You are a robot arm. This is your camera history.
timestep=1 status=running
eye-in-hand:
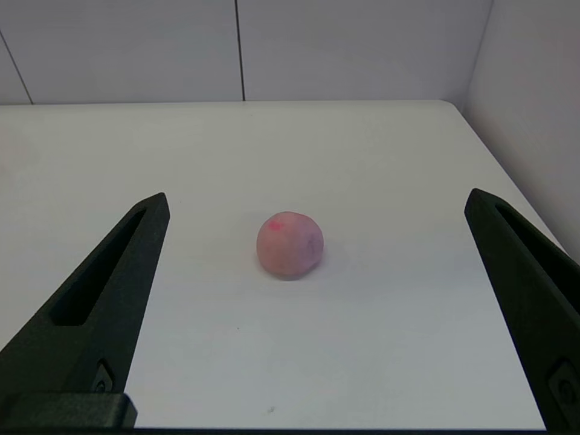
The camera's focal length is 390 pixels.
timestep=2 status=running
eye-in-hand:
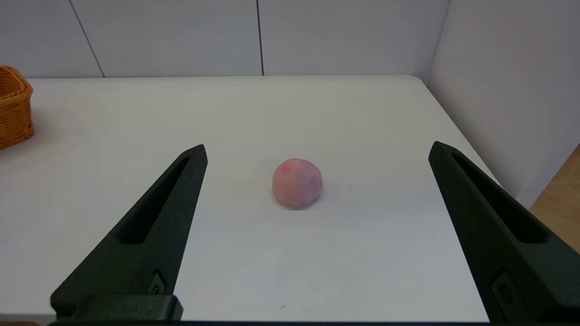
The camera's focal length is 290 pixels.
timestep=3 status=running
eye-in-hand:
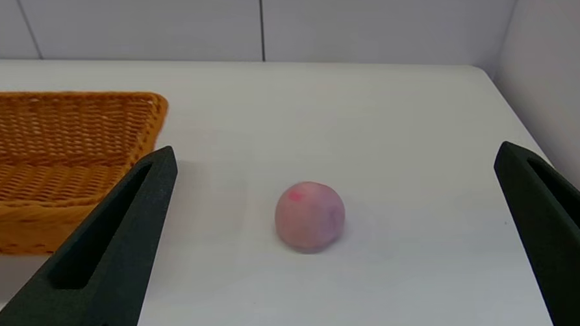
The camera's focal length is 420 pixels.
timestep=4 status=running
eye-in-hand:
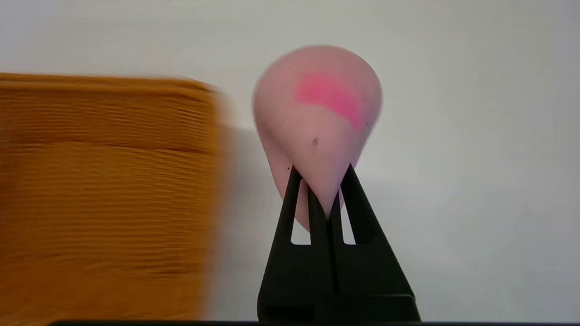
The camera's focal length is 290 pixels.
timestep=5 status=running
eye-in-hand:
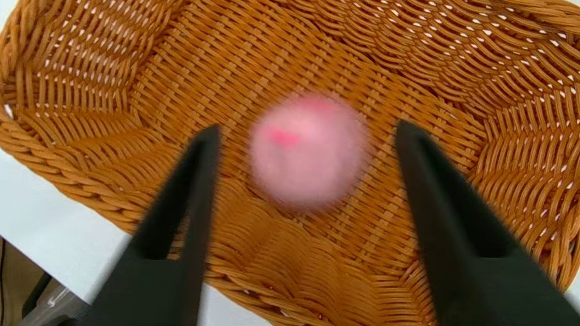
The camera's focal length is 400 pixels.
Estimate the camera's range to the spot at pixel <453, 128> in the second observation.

18.9 inches

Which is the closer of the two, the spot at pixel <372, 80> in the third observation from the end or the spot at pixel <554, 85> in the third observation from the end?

the spot at pixel <554, 85> in the third observation from the end

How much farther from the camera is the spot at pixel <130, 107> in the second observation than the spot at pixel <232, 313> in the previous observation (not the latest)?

12.4 inches

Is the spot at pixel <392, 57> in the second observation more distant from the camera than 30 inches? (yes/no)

no

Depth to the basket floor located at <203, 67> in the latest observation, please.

10.7 inches

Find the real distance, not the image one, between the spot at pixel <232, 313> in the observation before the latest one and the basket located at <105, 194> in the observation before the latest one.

6.6 inches

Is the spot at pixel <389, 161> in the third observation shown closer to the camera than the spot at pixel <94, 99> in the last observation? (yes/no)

no

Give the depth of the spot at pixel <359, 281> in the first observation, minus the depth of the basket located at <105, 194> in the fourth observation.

2.2 inches

